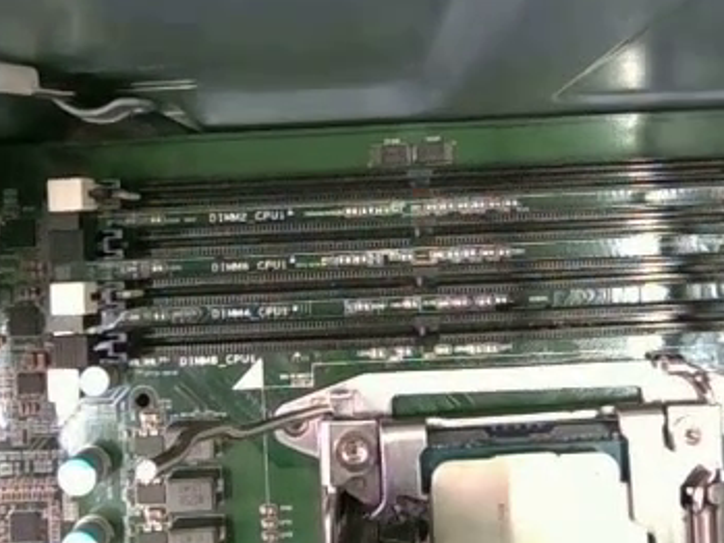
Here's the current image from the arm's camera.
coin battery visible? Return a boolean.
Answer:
false
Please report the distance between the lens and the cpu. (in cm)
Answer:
17.1 centimeters
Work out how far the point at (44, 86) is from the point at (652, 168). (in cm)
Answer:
12.3 centimeters
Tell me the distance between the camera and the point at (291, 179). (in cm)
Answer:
17.6 centimeters
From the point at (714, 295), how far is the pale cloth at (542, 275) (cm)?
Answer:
not in frame
